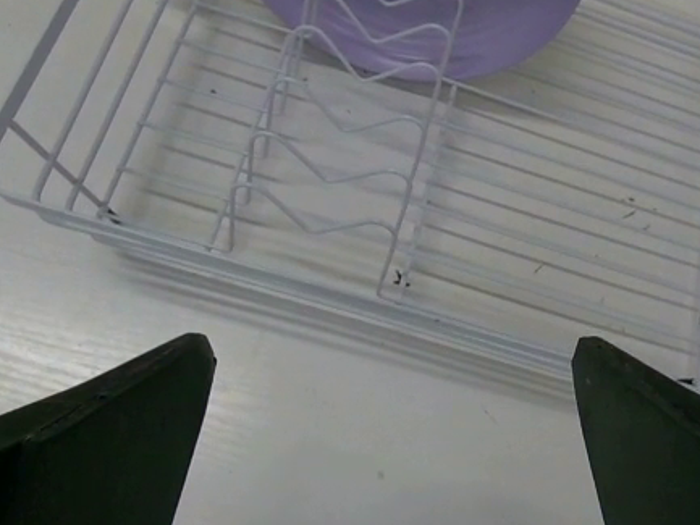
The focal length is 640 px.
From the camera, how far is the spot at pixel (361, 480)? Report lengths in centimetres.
35.2 centimetres
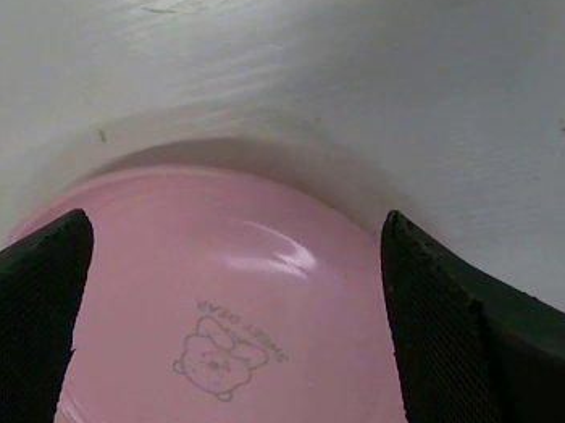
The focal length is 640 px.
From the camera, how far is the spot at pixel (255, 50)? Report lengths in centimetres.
22.0 centimetres
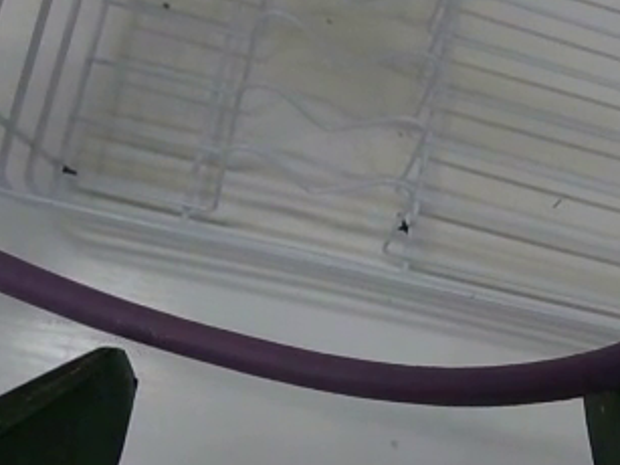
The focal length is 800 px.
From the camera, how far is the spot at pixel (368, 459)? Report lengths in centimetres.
39.7 centimetres
